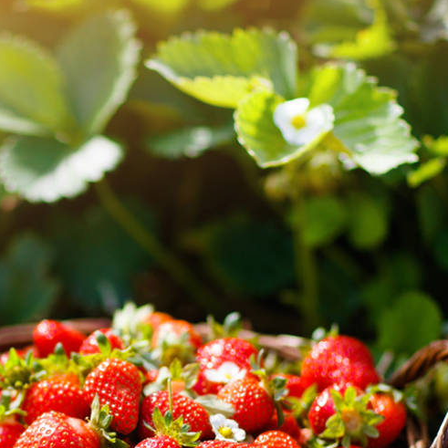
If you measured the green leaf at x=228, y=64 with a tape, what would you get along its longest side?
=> 6.4 centimeters
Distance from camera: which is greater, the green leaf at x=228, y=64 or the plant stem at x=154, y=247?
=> the plant stem
